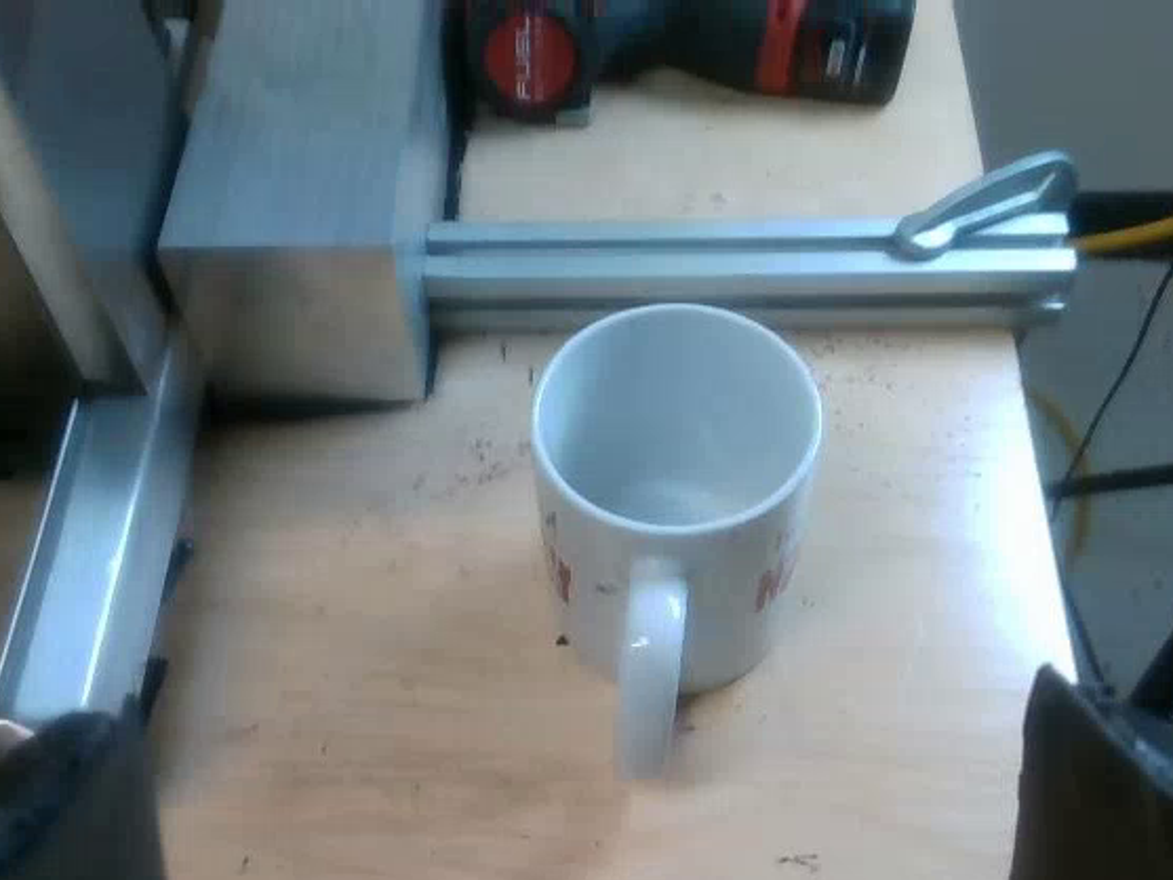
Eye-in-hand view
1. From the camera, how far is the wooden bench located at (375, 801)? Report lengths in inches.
15.6
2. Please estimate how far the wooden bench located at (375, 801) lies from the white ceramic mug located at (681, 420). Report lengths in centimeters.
15.3
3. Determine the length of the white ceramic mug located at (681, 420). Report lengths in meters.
0.122
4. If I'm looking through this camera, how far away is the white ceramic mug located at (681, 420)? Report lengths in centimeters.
41.0
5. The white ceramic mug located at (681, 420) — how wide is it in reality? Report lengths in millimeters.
75
